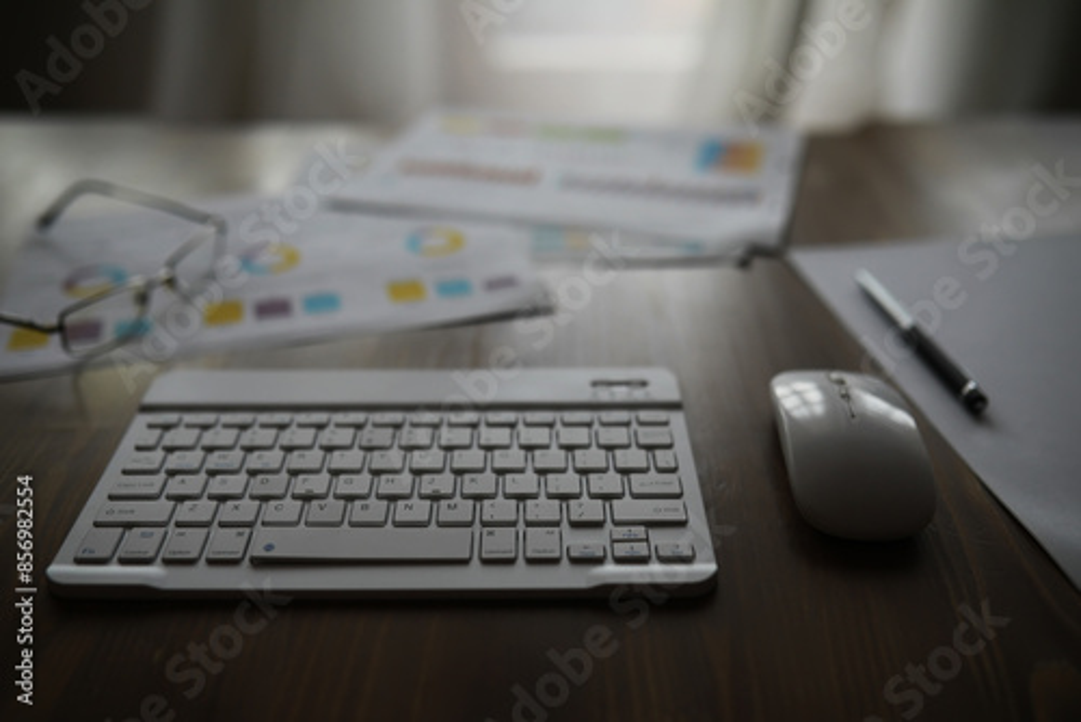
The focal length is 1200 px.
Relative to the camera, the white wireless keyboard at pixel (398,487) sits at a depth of 48 centimeters.
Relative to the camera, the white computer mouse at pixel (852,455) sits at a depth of 47 centimeters.
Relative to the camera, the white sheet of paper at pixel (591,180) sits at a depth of 73 centimeters.
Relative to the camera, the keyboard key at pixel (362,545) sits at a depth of 46 centimeters.
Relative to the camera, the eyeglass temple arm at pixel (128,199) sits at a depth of 70 centimeters.
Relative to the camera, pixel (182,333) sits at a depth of 58 centimeters.
